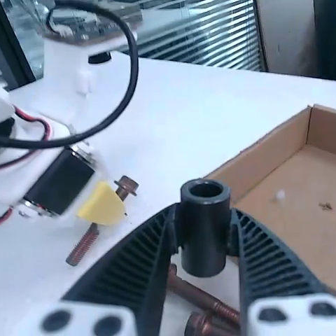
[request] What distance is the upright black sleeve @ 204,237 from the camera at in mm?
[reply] 118 mm
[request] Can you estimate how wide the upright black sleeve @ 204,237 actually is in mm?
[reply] 21 mm
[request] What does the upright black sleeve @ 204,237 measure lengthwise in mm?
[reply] 38 mm
